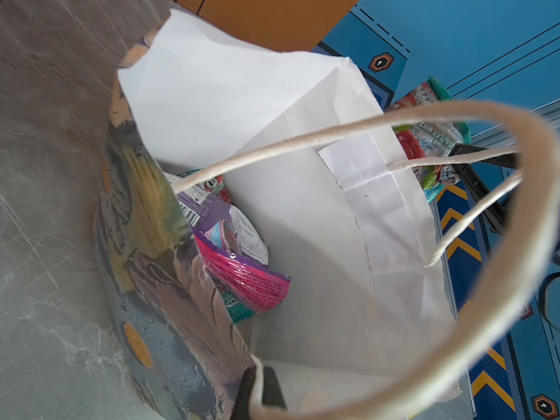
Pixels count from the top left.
The 3D distance between the spot at pixel (213, 57) and the spot at pixel (43, 9) comes to 0.350 m.
distance from the spot at pixel (164, 182) to the spot at pixel (188, 254) is roughly 0.024 m
The difference in camera distance, the spot at pixel (43, 9) minus the spot at pixel (164, 182), is 0.235 m.
Measured in 3D, the distance from the spot at pixel (346, 261) to the spot at pixel (141, 391) is 0.219 m.
Between the spot at pixel (188, 254) and the spot at pixel (213, 57), the object deeper in the scene is the spot at pixel (213, 57).
Comparing how far the spot at pixel (269, 243) and the spot at pixel (346, 261) are from the camera, the farther is the spot at pixel (269, 243).
The spot at pixel (141, 391) sits 0.257 m from the camera.
